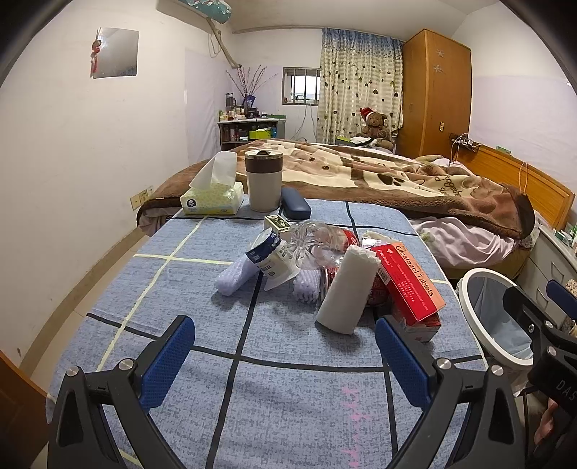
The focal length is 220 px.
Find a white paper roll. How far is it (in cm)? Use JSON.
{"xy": [347, 289], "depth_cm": 22.7}
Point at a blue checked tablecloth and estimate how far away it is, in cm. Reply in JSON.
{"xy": [288, 379], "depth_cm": 19.3}
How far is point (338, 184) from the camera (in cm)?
81.6
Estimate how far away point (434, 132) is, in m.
1.511
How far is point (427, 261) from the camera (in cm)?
35.5
